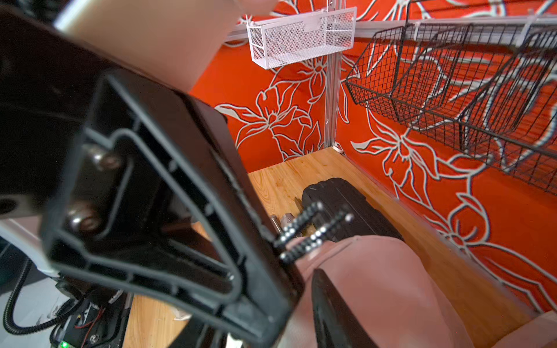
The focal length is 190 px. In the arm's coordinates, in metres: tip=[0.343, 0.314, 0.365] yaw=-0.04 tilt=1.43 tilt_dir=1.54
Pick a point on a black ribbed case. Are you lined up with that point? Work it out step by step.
Black ribbed case: pixel (346, 205)
Going straight down, the gripper lands: below the picture
Offset right in the picture: about 0.153 m
Offset up in the picture: about 0.302 m
Picture right, in the arm's axes = (cos(yaw), sin(yaw)) = (cos(-0.04), sin(-0.04)) = (0.999, -0.040)
Picture up, in the arm's axes = (-sin(yaw), cos(yaw)) = (0.040, 0.999)
Move = offset right * picture right + offset up * picture up = 0.153 * (0.999, -0.040) + 0.302 * (0.040, 0.999) = (0.165, 0.296) m
Goal = tip + move = (0.343, 0.314) + (0.165, 0.296) = (0.508, 0.610) m
Length of the move = sqrt(0.165^2 + 0.296^2) = 0.339 m
Lined up (within 0.02 m)? 0.339 >= 0.02, so no
